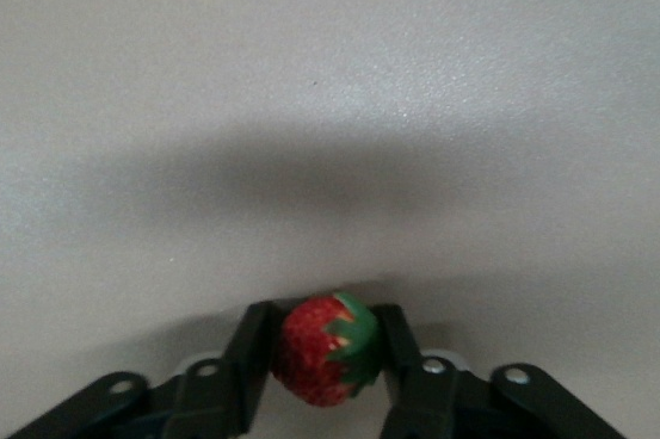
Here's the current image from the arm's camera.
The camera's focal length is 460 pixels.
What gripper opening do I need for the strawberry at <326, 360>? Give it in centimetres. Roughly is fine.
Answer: 3cm
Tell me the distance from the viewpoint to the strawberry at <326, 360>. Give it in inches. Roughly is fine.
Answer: 5in
